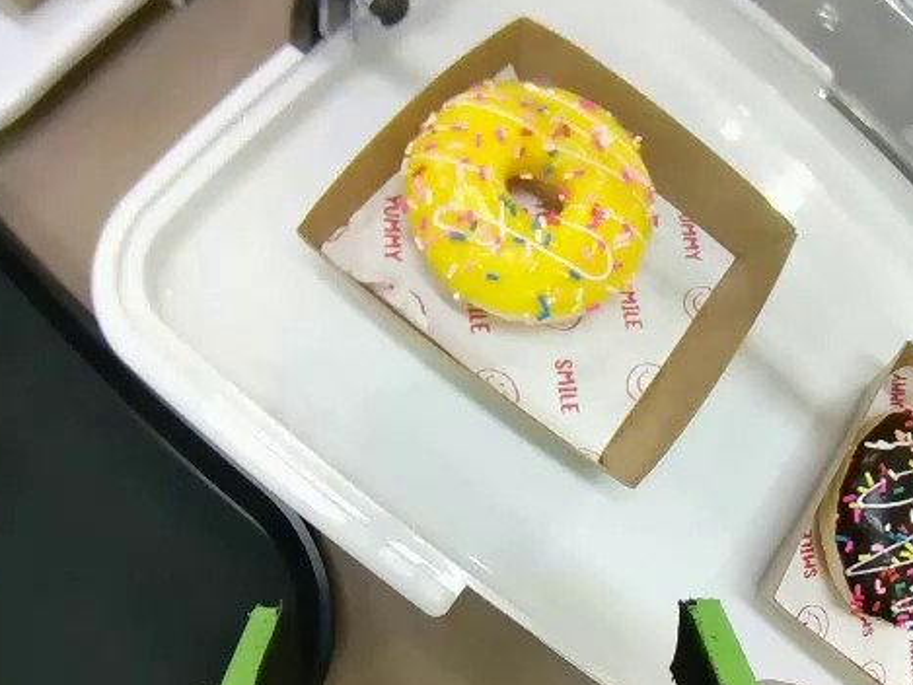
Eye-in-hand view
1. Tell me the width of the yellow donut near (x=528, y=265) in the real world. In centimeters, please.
8.8
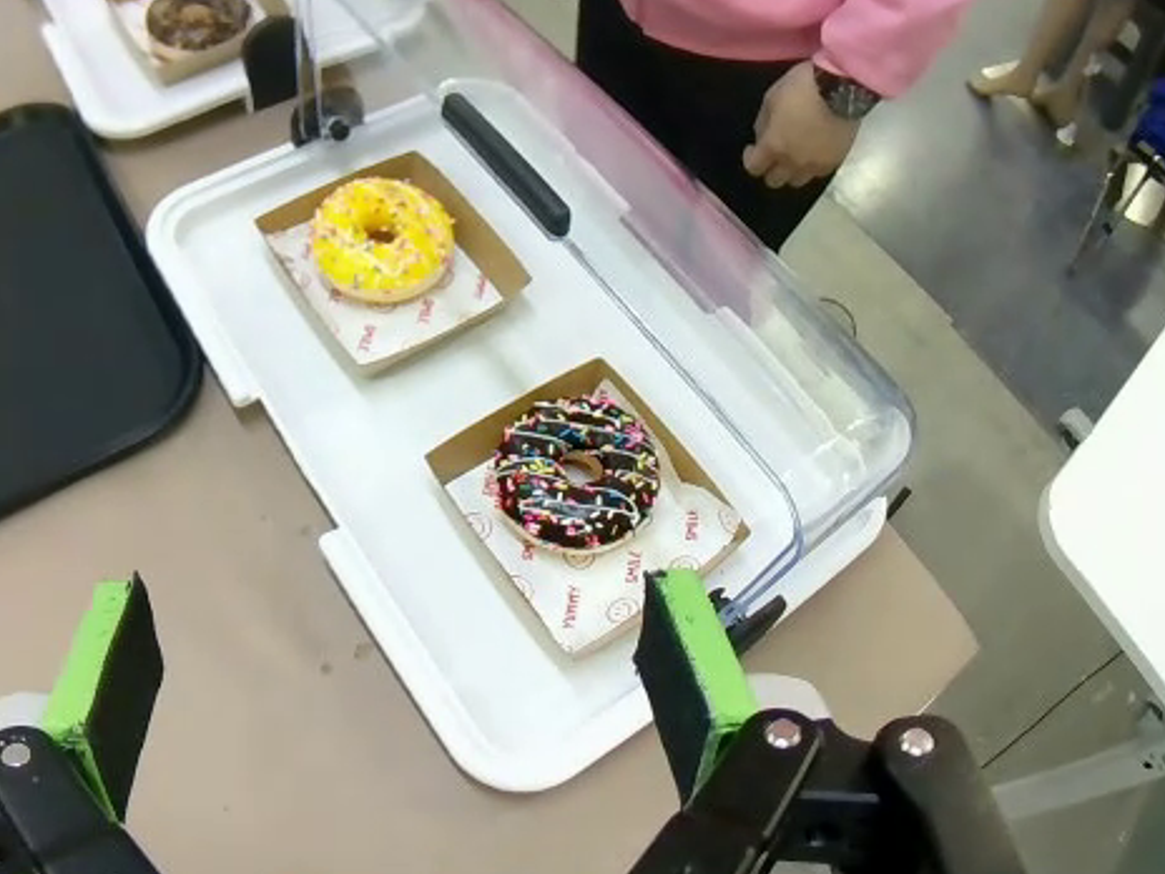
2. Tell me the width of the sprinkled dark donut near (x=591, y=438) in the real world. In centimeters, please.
9.3
